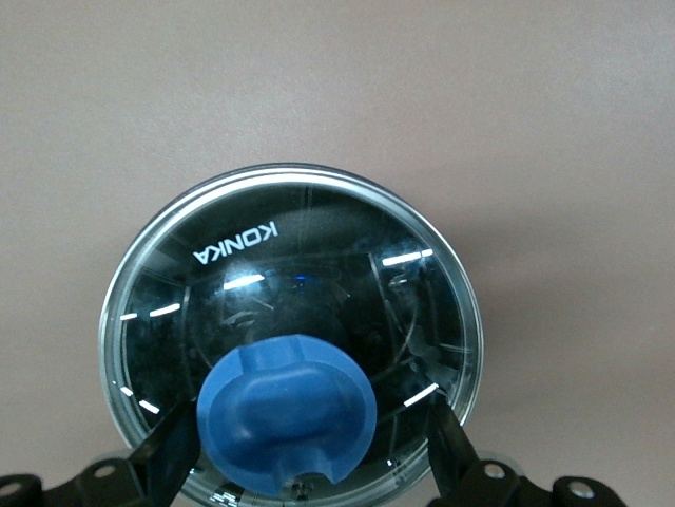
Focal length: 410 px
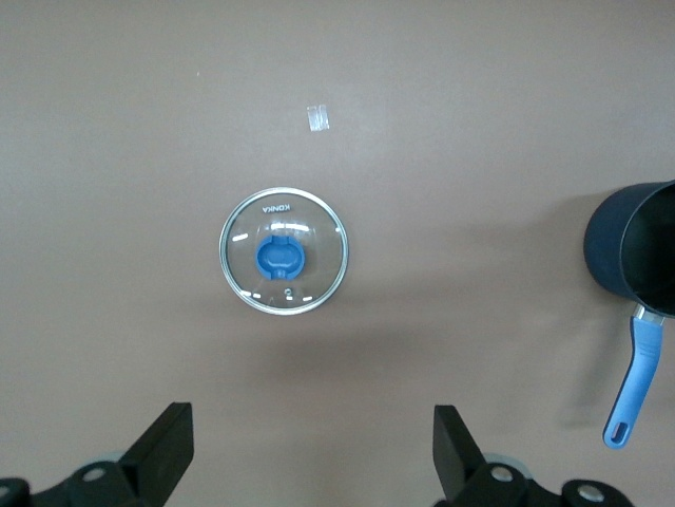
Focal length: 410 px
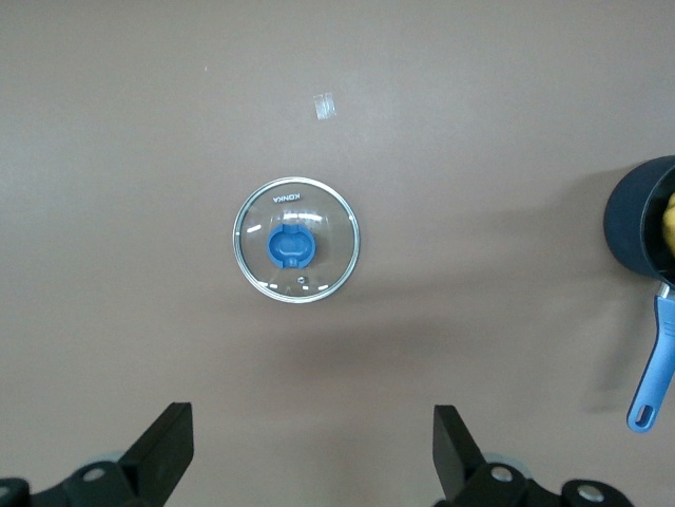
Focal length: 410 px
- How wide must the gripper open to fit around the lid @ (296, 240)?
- 0.17 m
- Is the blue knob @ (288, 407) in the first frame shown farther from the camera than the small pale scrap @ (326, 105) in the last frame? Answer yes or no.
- no
